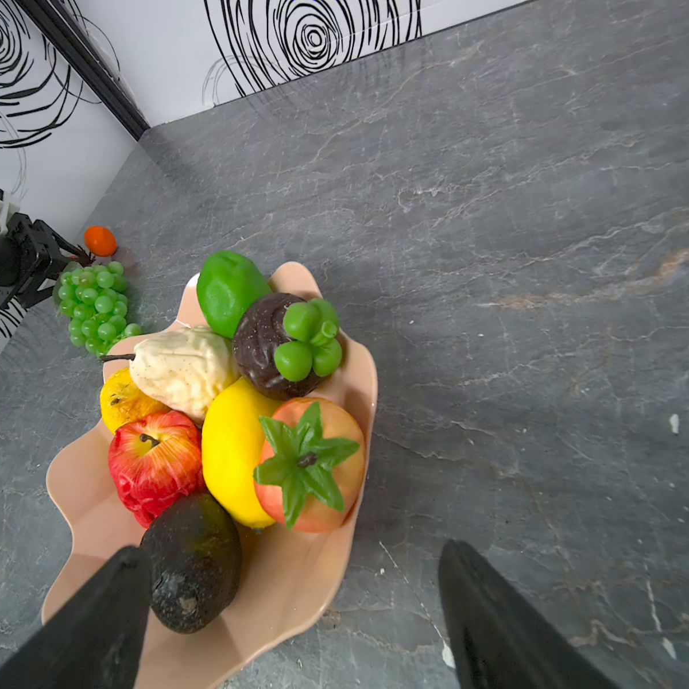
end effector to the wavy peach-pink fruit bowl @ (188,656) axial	1.9 inches
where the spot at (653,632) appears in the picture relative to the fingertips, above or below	below
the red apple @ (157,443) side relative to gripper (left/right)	left
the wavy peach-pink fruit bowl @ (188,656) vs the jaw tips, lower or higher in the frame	lower
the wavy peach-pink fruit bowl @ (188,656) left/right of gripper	left
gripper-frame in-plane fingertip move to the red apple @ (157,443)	3.4 inches to the left, then 3.2 inches down
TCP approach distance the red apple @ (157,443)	5.4 inches
